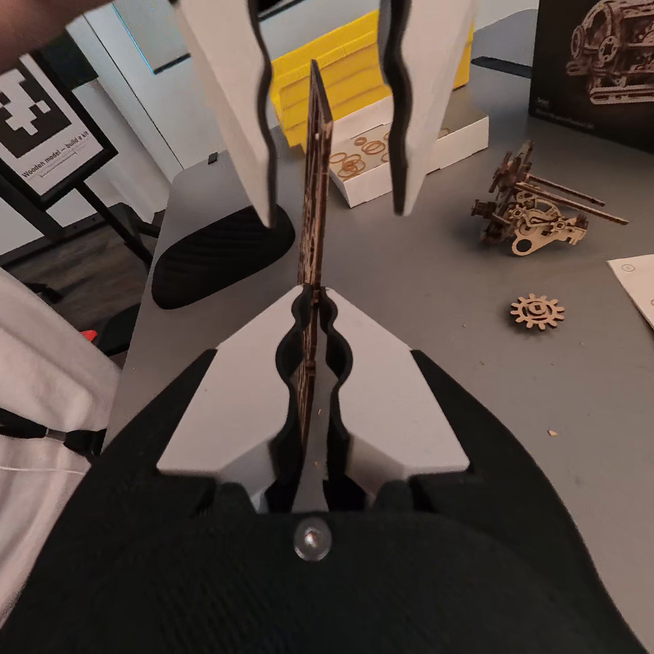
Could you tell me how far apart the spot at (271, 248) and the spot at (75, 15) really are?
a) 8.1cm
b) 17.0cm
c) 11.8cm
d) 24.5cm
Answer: d) 24.5cm
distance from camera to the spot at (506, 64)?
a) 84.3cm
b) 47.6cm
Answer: b) 47.6cm
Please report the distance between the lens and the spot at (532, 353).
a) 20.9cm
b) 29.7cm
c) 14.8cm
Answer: a) 20.9cm
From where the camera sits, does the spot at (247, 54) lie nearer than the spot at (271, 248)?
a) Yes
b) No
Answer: a) Yes
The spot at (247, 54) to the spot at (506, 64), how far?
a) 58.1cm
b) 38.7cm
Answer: a) 58.1cm
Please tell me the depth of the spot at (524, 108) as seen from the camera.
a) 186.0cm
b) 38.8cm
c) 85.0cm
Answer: b) 38.8cm
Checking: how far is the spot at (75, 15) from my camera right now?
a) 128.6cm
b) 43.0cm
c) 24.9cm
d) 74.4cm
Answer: c) 24.9cm
